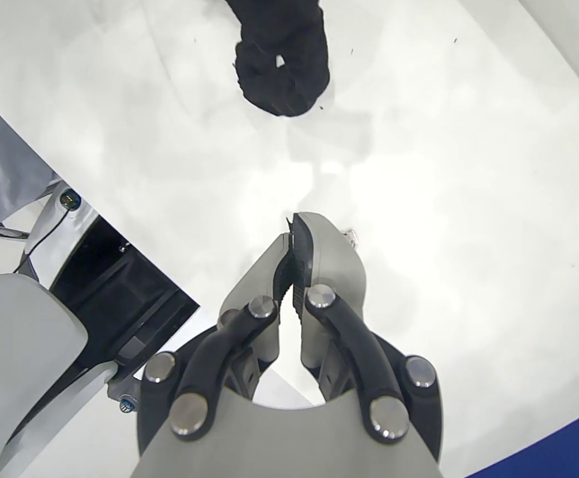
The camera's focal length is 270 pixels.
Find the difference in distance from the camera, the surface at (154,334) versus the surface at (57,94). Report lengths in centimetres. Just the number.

49.6

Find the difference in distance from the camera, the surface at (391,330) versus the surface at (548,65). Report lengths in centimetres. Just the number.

9.3

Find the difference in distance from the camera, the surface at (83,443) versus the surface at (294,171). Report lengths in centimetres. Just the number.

117.7

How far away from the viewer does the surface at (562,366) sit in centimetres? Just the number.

26.0

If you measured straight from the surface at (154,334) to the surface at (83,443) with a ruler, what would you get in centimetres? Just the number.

135.4

